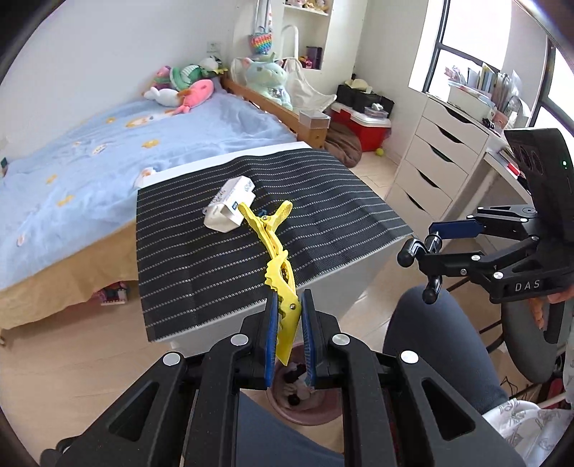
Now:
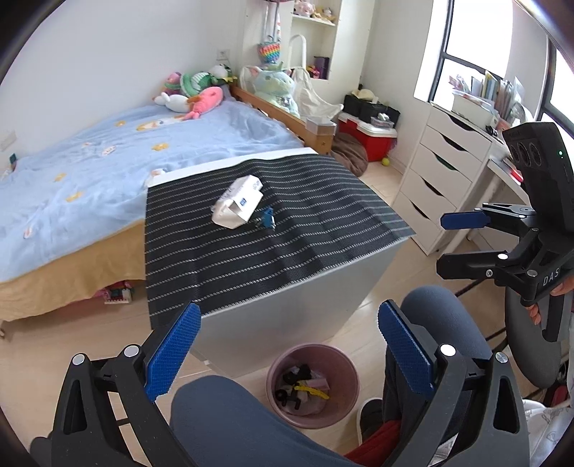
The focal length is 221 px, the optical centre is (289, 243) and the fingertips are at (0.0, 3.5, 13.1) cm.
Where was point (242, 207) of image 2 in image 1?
[234, 211]
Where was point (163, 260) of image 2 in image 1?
[156, 269]
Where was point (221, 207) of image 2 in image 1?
[213, 211]
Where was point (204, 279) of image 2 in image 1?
[198, 287]
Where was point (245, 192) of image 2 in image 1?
[237, 195]
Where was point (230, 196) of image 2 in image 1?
[222, 200]
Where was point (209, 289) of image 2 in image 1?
[204, 298]
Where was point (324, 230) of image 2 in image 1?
[319, 231]
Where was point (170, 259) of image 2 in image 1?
[163, 267]
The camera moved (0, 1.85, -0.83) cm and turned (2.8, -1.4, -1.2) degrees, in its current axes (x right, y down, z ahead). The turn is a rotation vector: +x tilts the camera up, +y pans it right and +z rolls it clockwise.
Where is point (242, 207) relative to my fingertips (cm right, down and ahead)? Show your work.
Same point in image 1: (234, 211)
Lens distortion: small
With the camera's turn undone = (234, 211) rotated by (-2.8, 1.4, 1.2) degrees = (241, 221)
Disparity in y = 221 − 207 = 14 px
Pixels from centre = 221 − 243 = -22 px
Depth = (focal length × move down − pixels from centre × move ahead) / disparity = (221 × 1.85 − (-22) × (-0.83)) / 14 = (408.85 − 18.26) / 14 = 390.59 / 14 = 27.9 cm
Right of the camera ≈ -6.1 cm
Down from the camera ≈ -4.6 cm
From the fingertips = (right, down, depth) − fingertips = (-6.1, -4.6, 27.9) − (0.0, 3.5, 13.1) = (-6.1, -8.1, 14.8) cm
Between the fingers? no
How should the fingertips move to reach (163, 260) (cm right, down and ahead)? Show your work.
Same point in image 1: (156, 269)
Lens distortion: noticeable, but triangulation still works here
With the camera's turn undone = (156, 269) rotated by (-2.8, 1.4, 1.2) degrees = (162, 277)
Disparity in y = 277 − 260 = 17 px
Pixels from centre = 277 − 243 = 34 px
Depth = (focal length × move down − pixels from centre × move ahead) / disparity = (221 × 1.85 − 34 × (-0.83)) / 17 = (408.85 − (-28.22)) / 17 = 437.07 / 17 = 25.7 cm
Right of the camera ≈ -16.6 cm
Down from the camera ≈ 2.3 cm
From the fingertips = (right, down, depth) − fingertips = (-16.6, 2.3, 25.7) − (0.0, 3.5, 13.1) = (-16.6, -1.2, 12.6) cm
Between the fingers? no
